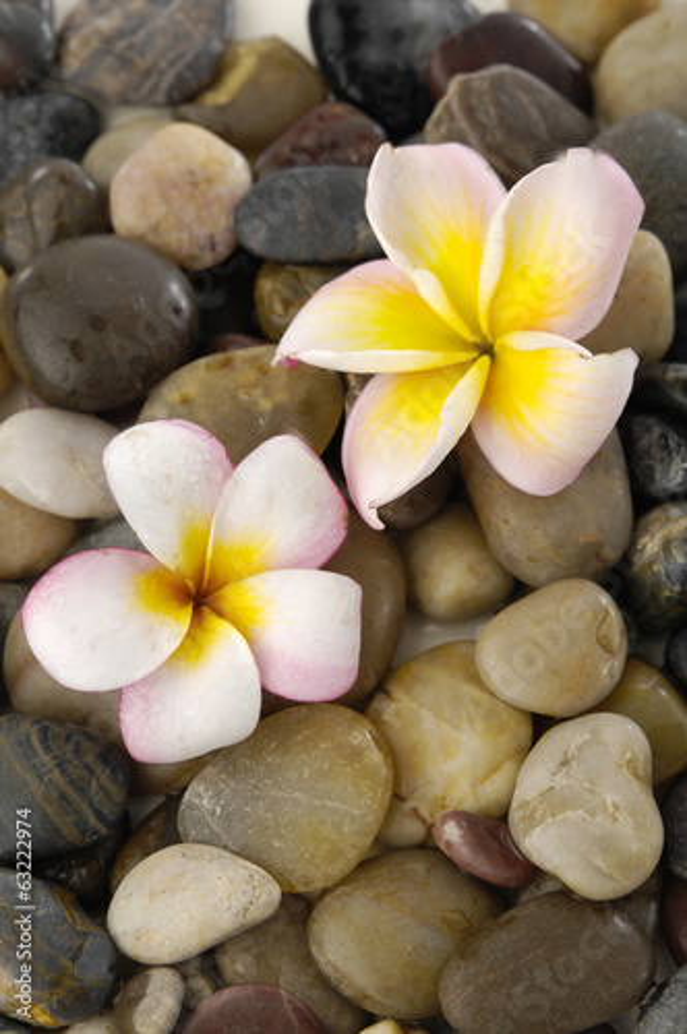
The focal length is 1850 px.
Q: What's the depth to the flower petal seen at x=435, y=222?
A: about 33.5 cm
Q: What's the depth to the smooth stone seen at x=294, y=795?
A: about 32.1 cm
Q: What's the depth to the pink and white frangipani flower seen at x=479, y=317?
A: about 33.3 cm
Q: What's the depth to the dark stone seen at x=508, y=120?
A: about 36.8 cm
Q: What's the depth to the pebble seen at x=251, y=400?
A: about 34.8 cm
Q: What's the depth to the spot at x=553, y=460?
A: about 32.4 cm
